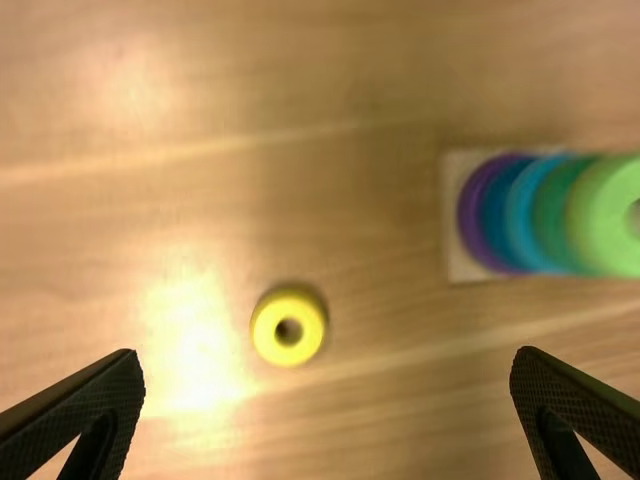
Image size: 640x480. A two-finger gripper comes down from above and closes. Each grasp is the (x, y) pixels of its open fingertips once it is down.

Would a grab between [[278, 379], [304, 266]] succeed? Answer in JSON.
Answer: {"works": true}

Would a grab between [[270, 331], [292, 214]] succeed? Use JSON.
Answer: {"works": false, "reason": "finger_hits_object"}

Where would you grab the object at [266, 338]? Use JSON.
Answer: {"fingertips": [[235, 329], [339, 318]]}

